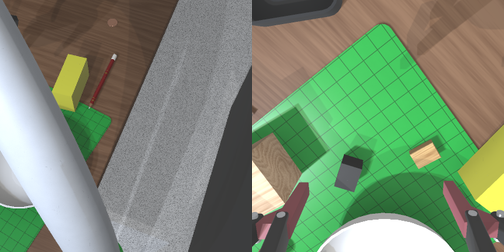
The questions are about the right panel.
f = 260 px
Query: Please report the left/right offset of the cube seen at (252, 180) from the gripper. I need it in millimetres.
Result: For the cube seen at (252, 180): 122 mm left.
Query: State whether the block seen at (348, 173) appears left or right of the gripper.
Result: Left, no doubt.
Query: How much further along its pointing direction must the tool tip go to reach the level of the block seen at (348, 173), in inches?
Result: Something like 4.4 in.
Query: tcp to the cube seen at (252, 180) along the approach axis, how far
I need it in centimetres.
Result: The cube seen at (252, 180) is 7.3 cm ahead.
